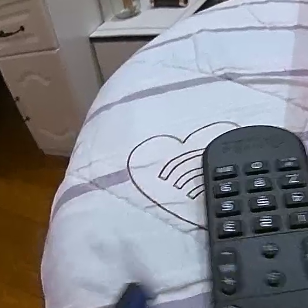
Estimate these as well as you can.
the spot at column 175, row 259 distance from the black remote @ column 274, row 306	4.2 centimetres
the spot at column 28, row 172 distance from the spot at column 63, row 73	50.3 centimetres
the spot at column 192, row 92 distance from the spot at column 34, row 195	113.6 centimetres
the spot at column 112, row 46 distance from the spot at column 189, row 86	89.3 centimetres
